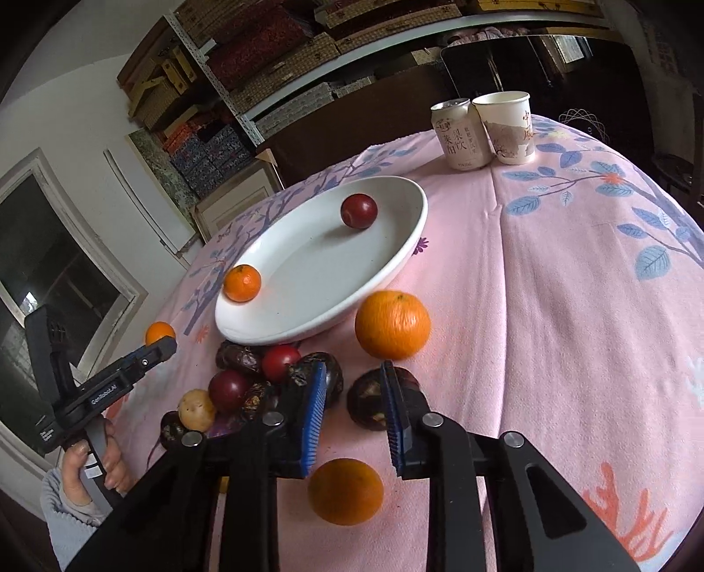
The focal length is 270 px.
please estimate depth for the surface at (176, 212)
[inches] 51 in
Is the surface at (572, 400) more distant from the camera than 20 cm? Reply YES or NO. NO
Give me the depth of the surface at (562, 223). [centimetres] 17 cm
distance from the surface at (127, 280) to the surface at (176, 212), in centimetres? 50 cm
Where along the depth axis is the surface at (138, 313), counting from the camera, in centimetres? 105 cm
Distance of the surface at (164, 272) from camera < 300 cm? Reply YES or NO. YES
